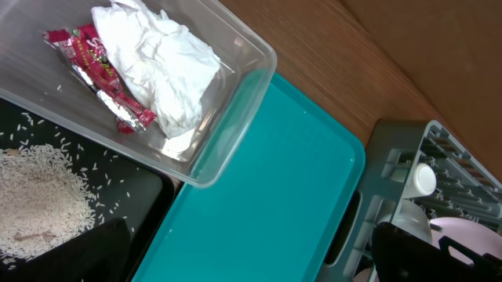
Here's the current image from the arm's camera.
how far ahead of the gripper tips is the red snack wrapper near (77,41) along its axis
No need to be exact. The red snack wrapper near (77,41): 22 centimeters.
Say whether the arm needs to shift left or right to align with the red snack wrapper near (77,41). The red snack wrapper near (77,41)? left.
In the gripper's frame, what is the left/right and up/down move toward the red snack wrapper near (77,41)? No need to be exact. The gripper should go 19 centimeters to the left and 5 centimeters up.
